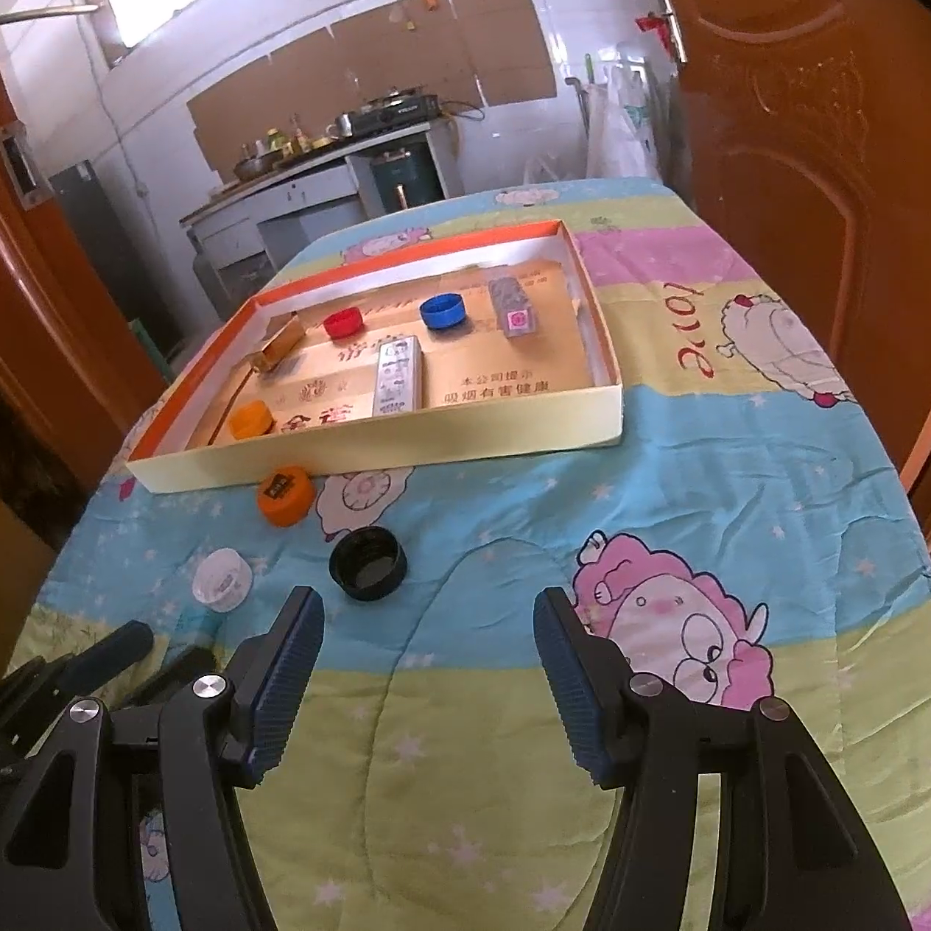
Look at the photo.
1. If this photo were rotated 90 degrees counterclockwise, would the black cap near (368, 554) be below or above the white cap near (221, 578)?
above
2. Suppose the robot is aiming for the white cap near (221, 578) but is positioned above the black cap near (368, 554) by mistake. To fix this, should it move right or left?
left
